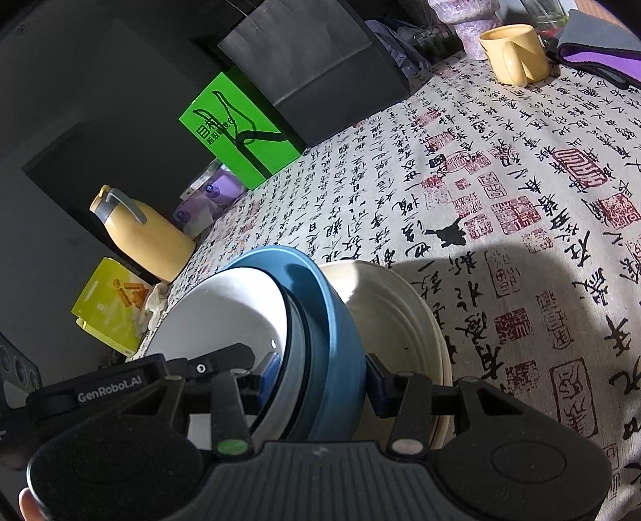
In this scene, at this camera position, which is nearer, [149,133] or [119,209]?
[119,209]

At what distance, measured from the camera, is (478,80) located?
1.186 ft

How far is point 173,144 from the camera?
8.612 ft

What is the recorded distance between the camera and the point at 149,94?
2.19 m

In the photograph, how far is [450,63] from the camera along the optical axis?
1.538ft

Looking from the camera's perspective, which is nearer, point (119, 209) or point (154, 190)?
point (119, 209)

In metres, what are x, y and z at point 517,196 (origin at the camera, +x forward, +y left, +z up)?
(0.206, -0.168, 0.080)

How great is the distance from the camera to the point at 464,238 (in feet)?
0.73

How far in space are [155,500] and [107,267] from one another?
0.85 meters

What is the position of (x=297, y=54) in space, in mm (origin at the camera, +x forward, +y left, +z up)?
(451, 46, 462)

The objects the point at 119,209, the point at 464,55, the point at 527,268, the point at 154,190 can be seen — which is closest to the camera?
the point at 527,268

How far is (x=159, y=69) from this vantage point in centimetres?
201.9

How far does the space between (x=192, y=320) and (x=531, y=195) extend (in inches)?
10.87

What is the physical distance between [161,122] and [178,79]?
19.74 inches

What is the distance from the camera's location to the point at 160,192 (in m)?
2.96

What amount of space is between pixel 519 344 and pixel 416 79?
0.64 metres

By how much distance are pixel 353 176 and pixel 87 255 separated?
303.4 centimetres

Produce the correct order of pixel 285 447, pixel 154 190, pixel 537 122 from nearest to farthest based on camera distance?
pixel 285 447 < pixel 537 122 < pixel 154 190

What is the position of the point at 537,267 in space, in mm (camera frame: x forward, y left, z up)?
(165, -148, 16)

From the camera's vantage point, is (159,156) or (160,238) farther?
(159,156)

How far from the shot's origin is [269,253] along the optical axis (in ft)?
0.54

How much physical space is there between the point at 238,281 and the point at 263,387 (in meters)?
0.08

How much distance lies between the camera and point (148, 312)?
0.67 meters
